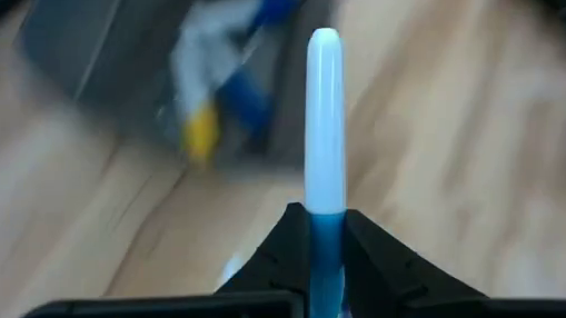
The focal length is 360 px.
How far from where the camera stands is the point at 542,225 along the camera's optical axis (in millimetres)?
343

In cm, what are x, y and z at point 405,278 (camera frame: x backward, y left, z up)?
(-6.4, -2.2, -2.2)

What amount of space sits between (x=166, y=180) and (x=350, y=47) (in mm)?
182

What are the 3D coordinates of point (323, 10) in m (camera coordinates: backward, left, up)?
(-0.281, -0.031, 0.116)

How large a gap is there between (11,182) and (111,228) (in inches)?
2.18

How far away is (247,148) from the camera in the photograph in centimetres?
24.7

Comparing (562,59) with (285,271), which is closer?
(285,271)

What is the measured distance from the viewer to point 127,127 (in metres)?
0.222

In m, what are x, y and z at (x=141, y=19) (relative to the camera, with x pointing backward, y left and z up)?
(-0.238, 0.092, 0.091)

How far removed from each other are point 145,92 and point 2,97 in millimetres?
73

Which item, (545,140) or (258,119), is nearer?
(258,119)

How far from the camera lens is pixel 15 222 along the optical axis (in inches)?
7.57

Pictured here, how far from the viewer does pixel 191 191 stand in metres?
0.229

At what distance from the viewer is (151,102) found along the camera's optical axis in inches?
9.05

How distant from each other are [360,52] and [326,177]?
0.744ft

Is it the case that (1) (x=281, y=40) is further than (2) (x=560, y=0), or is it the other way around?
(2) (x=560, y=0)

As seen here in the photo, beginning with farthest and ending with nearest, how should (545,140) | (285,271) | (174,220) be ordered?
(545,140), (174,220), (285,271)

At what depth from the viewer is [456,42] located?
0.347 m

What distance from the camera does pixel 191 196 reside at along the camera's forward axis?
0.228 meters

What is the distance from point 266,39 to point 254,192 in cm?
11.4

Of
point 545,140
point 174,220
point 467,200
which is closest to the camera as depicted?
point 174,220

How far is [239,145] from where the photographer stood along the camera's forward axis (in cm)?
24.6

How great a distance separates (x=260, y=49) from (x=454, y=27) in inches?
8.31
